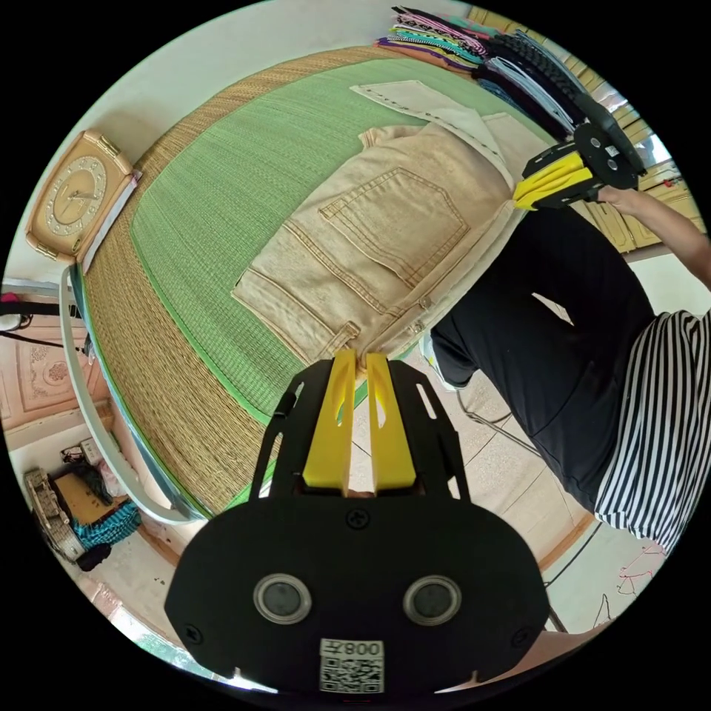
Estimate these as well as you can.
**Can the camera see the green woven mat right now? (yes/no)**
Yes.

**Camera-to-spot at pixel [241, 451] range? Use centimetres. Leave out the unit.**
32.5

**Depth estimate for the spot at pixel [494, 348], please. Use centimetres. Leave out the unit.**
33.2

